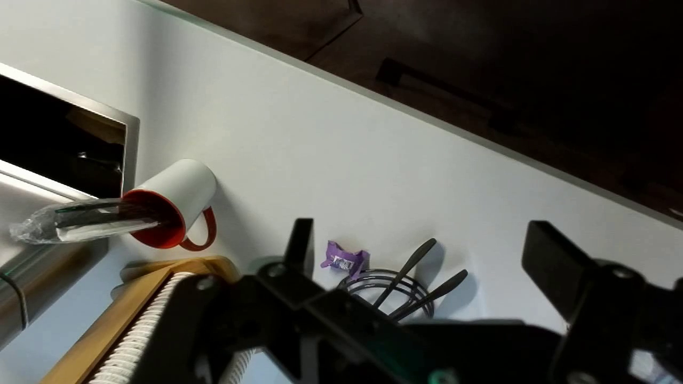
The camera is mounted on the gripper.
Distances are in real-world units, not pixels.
What is the direct line distance between pixel <128, 231> and pixel <287, 220>?
=> 211 millimeters
Between pixel <236, 54> and pixel <450, 247>, how much farther out is the latter?
=> 88 millimeters
At what distance from the camera does pixel <392, 253> appear?
=> 595 millimeters
Find the depth of pixel <287, 220>.
=> 596 millimeters
What depth would a depth sensor at the camera report for pixel <128, 231>?
=> 489 millimeters
what depth is pixel <485, 283> at
=> 595 millimeters
depth from camera for pixel <68, 284>
=> 621 millimeters
